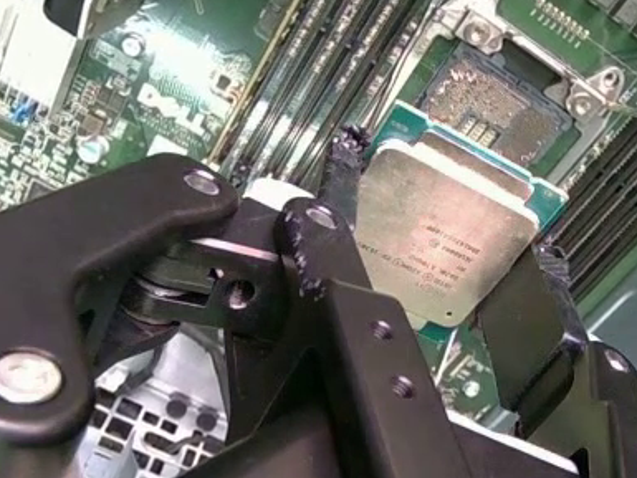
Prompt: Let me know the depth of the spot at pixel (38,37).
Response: It's about 236 mm away.

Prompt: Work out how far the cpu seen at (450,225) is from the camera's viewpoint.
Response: 148 mm.

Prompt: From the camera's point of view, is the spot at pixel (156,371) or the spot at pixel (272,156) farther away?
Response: It's the spot at pixel (156,371).

